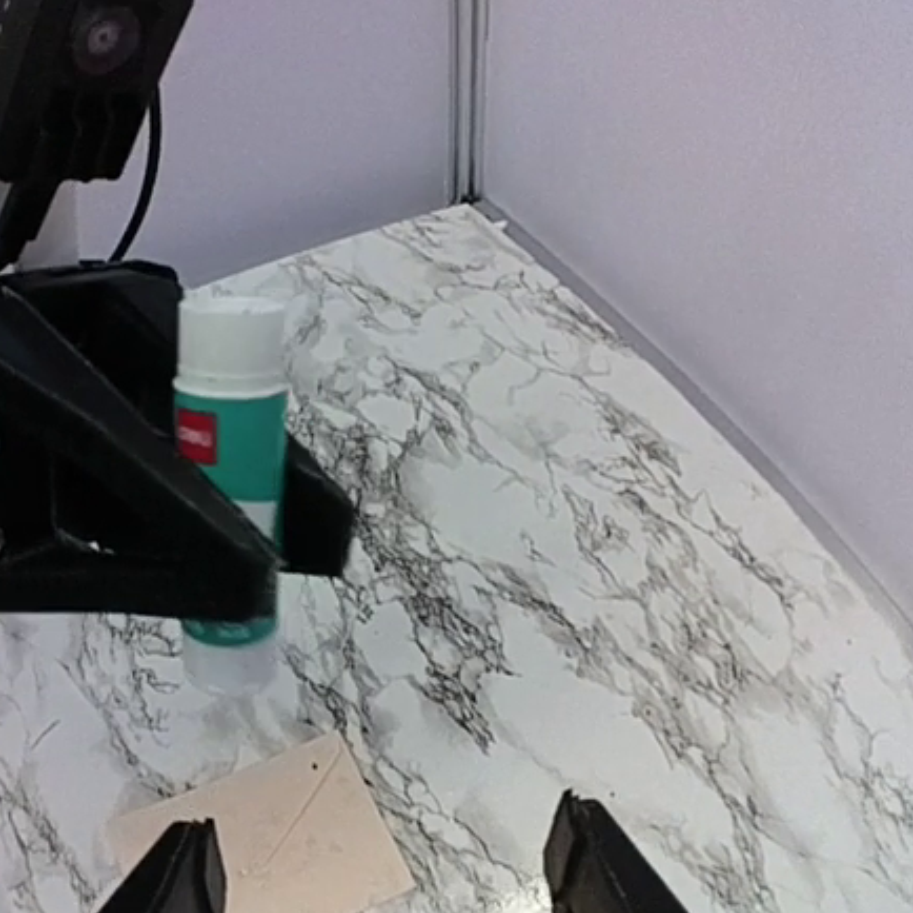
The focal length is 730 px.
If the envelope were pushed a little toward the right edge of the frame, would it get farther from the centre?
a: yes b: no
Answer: b
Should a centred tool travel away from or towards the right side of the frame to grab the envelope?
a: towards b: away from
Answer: b
